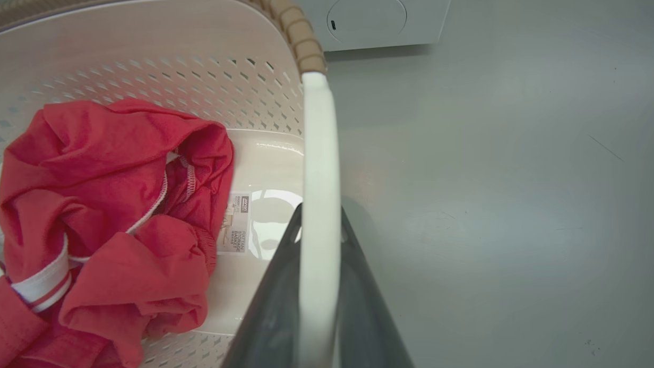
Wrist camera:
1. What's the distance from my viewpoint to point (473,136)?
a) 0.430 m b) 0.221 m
b)
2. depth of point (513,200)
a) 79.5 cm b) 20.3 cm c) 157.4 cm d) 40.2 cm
b)
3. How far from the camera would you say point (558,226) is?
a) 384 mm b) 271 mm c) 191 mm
c)
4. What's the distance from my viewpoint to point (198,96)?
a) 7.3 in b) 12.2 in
a)
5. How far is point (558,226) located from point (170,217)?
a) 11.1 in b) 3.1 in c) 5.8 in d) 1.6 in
a)
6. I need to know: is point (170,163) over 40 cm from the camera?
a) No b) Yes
a)
